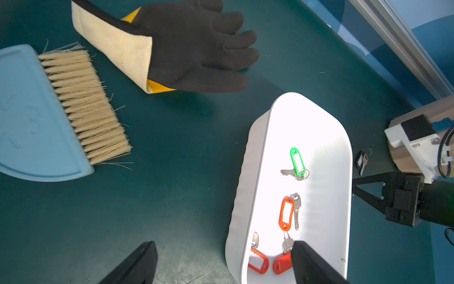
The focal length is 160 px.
### Starting from the current fingertip position, how should the arm move in the gripper frame to reach the cream cuff at x=118, y=48?
105 mm left; 102 mm up; 122 mm forward

### what in-plane offset gets the end effector aligned with the brush at x=83, y=106 in the wrist cam view
138 mm left; 55 mm up

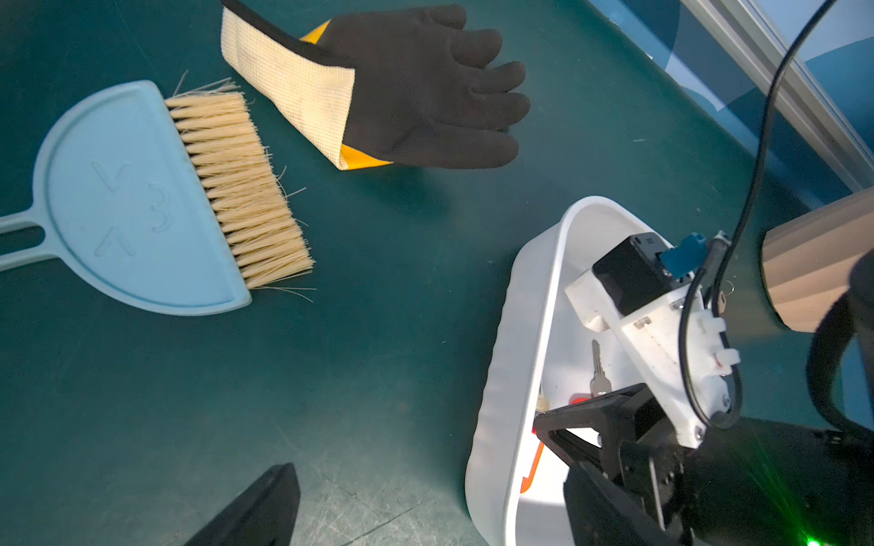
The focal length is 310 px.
### Starting from the current fingertip position, how should the arm move in the gripper frame to reach the light blue hand brush at x=141, y=203?
147 mm left; 55 mm up; 94 mm forward

### what in-plane offset gets the end effector aligned with the cream cuff at x=305, y=88 in the wrist cam view
73 mm left; 106 mm up

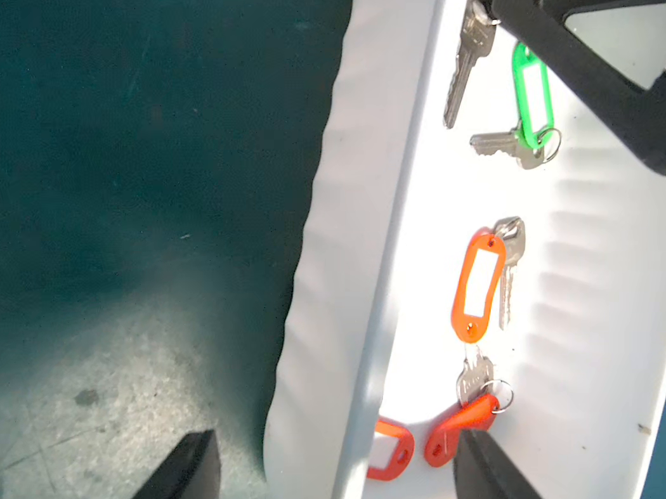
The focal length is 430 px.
### Starting from the current fingertip position, how should the arm move in the gripper frame to reach the black-tagged key at x=467, y=61?
51 mm right; 54 mm up; 109 mm forward

